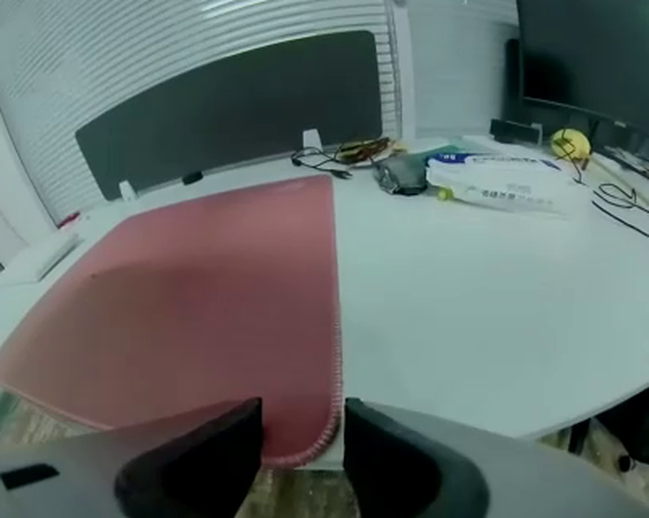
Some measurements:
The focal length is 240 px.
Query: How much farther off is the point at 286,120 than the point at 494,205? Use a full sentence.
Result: Behind the point at 494,205, at a greater camera distance, sits the point at 286,120, by 26.4 cm.
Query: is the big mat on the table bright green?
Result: no, the big mat is a pinkish red, not green.
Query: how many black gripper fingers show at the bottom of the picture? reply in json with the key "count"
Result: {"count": 2}
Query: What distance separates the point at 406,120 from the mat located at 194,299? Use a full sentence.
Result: distance from the point at 406,120 to the mat located at 194,299 is roughly 56.7 cm
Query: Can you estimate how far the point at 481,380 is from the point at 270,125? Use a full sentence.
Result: In the real scene, the point at 270,125 and the point at 481,380 are separated by 56.7 cm, point to point.
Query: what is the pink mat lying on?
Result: the white table
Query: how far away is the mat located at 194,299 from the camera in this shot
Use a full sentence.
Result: In camera coordinates, the mat located at 194,299 has a depth of 15.9 cm.
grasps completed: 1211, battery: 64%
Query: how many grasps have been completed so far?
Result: 1211 grasps have been completed so far.
